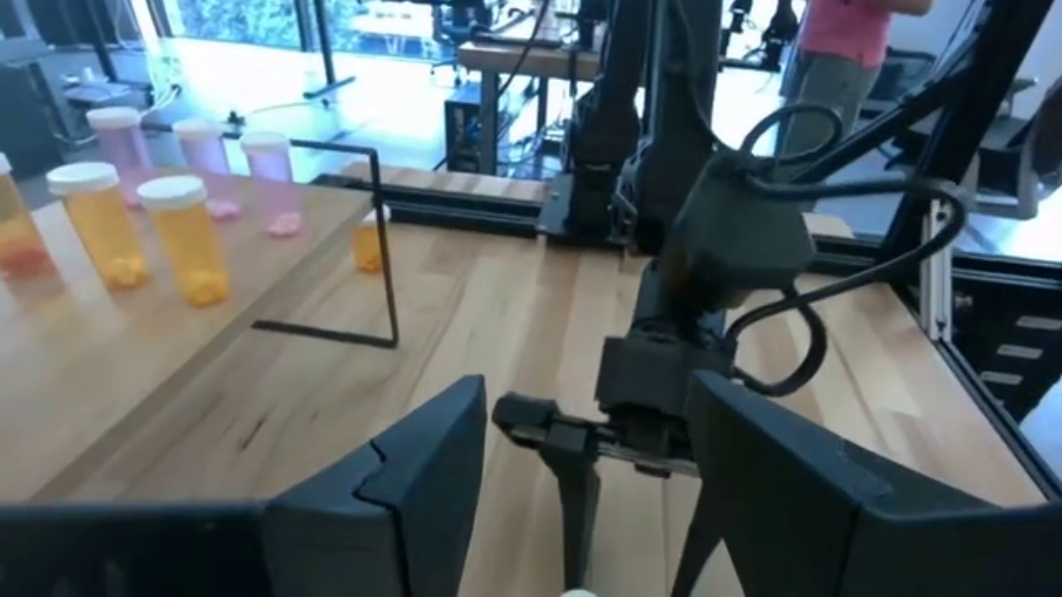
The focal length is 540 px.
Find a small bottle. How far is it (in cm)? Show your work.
Pixel: (83, 183)
Edges: (77, 163), (119, 289)
Apparent size = √((119 - 77)² + (289 - 163)²) = 133 px
True size ≈ 6.4 cm
Distance = focal length × true size / apparent size = 540 × 6.4 / 133 = 26.0 cm
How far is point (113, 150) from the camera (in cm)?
33.9
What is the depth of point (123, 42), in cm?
354.1
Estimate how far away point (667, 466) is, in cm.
29.5
